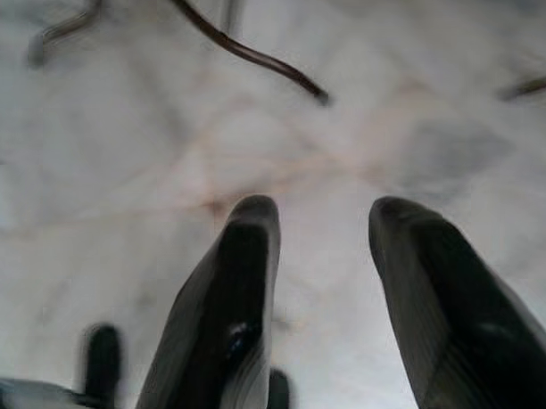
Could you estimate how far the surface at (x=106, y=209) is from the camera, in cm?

76.8 cm

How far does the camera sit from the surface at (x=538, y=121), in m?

0.807 m

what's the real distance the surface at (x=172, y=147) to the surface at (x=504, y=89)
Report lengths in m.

0.757 m

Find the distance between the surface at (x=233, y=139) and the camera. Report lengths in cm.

79.0 cm

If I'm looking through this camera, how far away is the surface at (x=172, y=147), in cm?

78.9 cm

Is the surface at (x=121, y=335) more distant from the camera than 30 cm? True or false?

True

